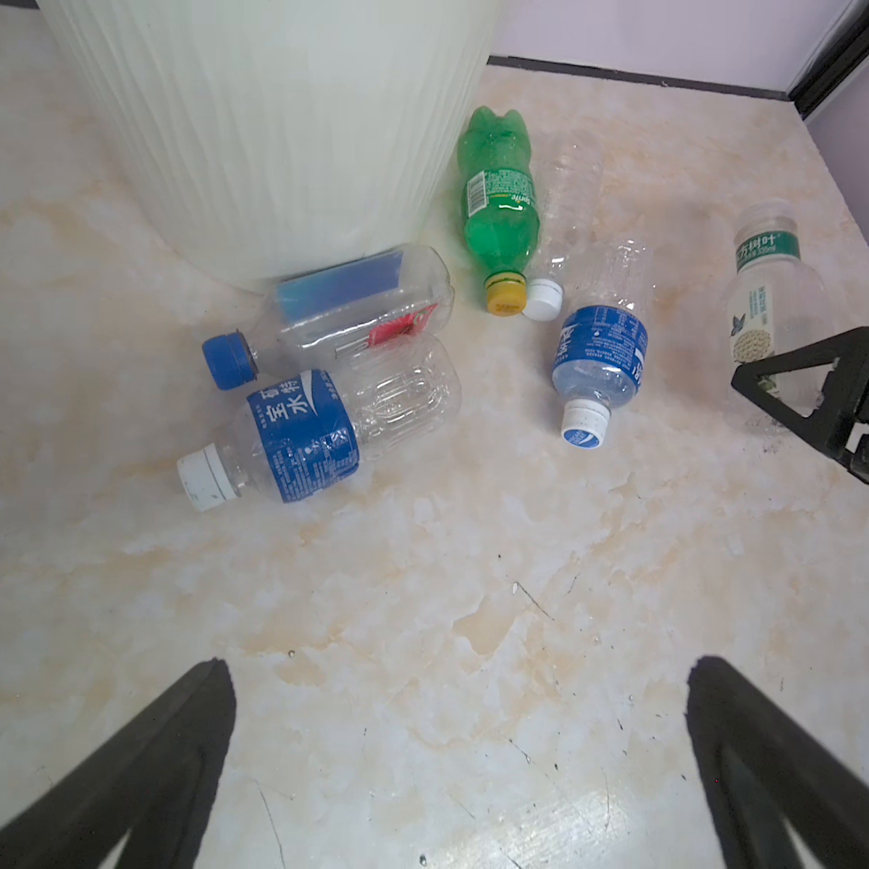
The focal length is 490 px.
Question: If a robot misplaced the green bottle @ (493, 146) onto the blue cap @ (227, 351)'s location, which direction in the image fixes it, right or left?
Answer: Right

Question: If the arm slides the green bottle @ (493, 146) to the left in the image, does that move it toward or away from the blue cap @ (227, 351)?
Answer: Toward

